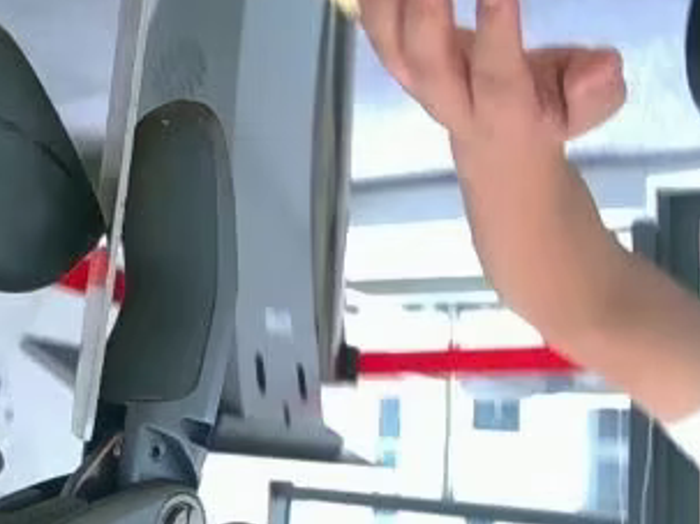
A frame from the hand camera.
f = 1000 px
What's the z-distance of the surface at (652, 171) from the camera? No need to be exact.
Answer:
347 centimetres
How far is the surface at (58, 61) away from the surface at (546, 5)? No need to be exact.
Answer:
124 centimetres
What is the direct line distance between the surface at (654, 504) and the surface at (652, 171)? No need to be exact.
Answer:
103 centimetres
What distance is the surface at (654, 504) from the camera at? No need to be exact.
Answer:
326 centimetres
